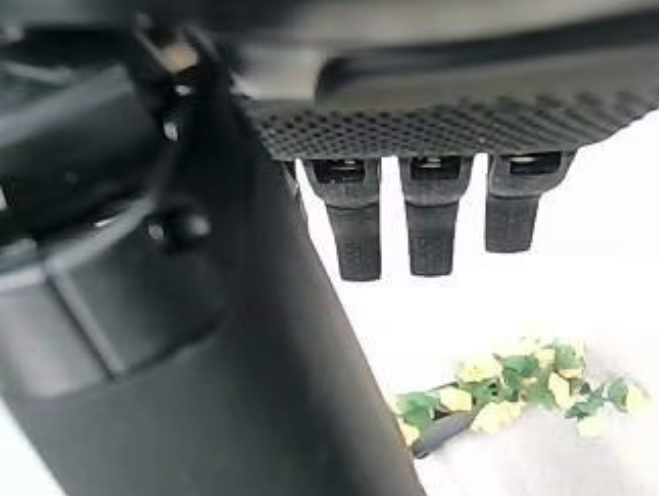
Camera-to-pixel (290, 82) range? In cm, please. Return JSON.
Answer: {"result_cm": 6.5}
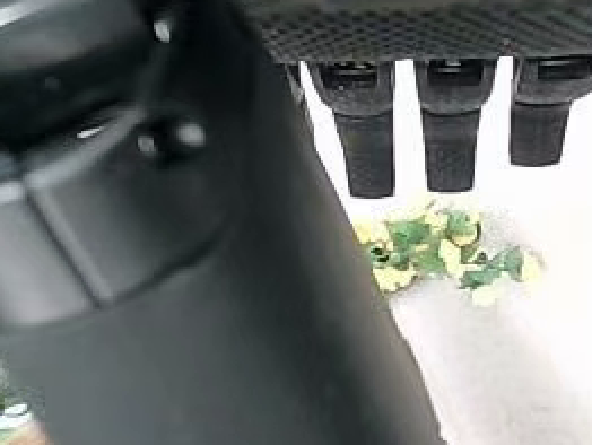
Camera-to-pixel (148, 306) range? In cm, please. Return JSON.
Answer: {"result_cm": 6.0}
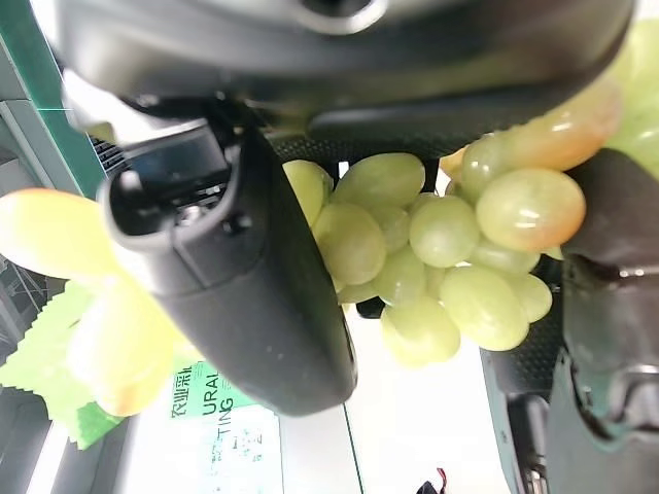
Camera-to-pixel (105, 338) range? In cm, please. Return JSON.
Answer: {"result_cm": 7.4}
